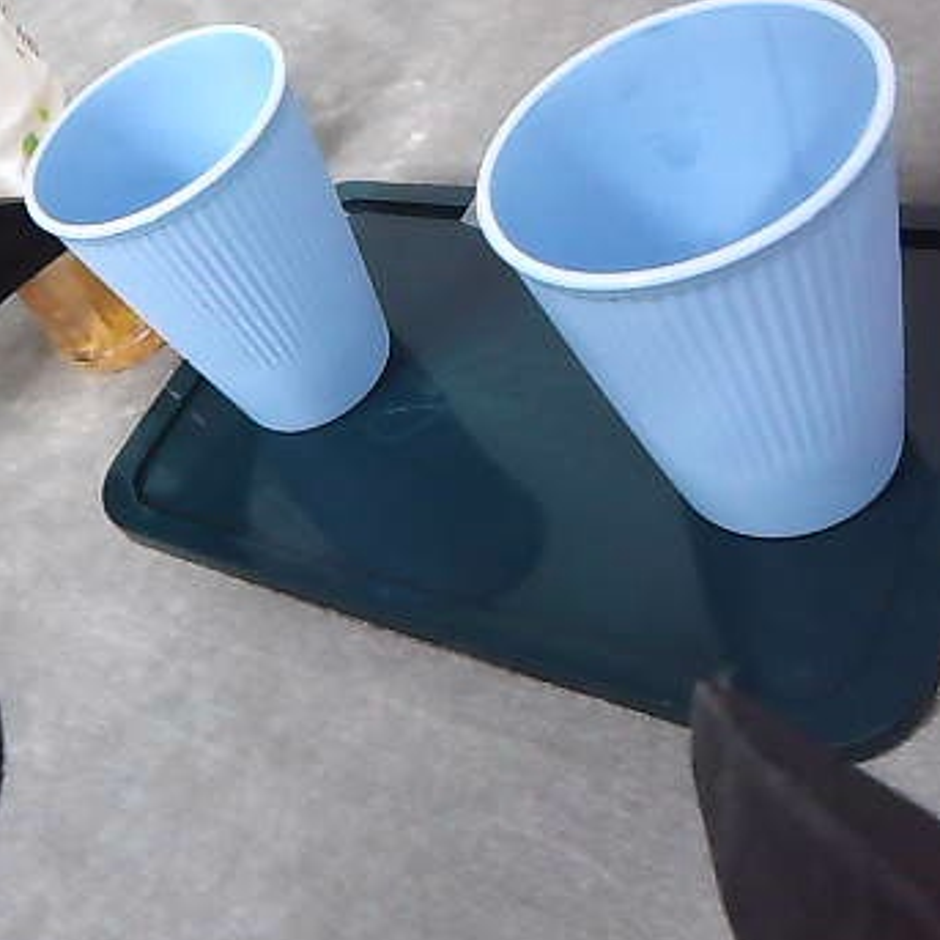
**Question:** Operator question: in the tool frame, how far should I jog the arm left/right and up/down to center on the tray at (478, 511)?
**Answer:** right: 0.037 metres, down: 0.075 metres

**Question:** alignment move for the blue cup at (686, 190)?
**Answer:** right: 0.080 metres, up: 0.020 metres

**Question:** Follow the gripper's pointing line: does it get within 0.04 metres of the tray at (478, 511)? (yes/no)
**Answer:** no

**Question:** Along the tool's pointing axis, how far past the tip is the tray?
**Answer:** 0.213 metres

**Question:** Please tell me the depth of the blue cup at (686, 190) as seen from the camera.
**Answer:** 0.292 metres

